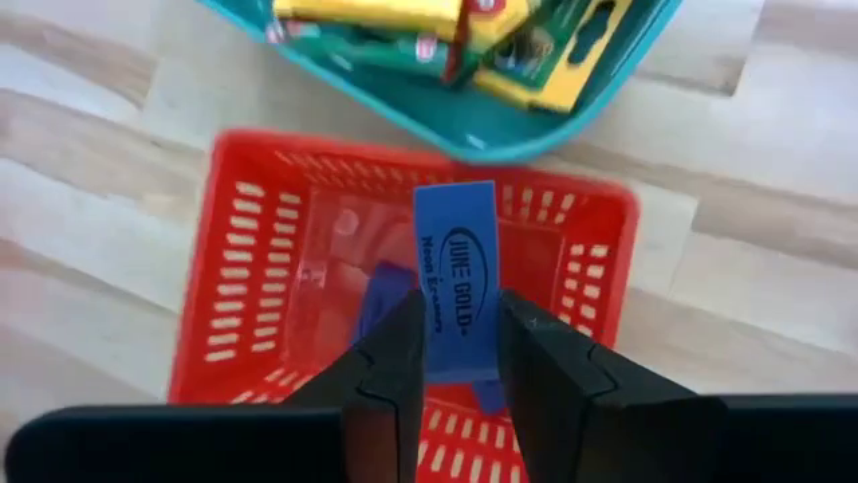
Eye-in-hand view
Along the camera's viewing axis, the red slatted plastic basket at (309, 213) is 8.5 in out.
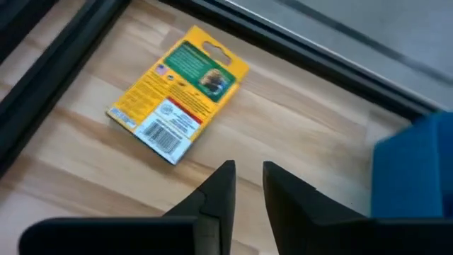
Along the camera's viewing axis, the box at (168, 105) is 7.7 in out.
